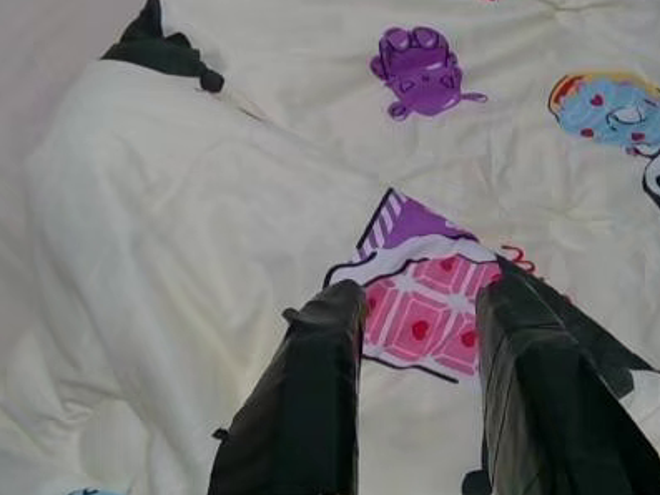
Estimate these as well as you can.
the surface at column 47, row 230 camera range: 34.3 cm.
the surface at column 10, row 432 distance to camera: 33.6 cm.
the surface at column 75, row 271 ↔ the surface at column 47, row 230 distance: 3.5 cm.
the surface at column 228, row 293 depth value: 33.0 cm.
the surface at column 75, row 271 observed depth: 32.4 cm.
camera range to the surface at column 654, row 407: 27.2 cm.
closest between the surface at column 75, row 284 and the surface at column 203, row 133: The surface at column 75, row 284.
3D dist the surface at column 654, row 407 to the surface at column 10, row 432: 29.4 cm.
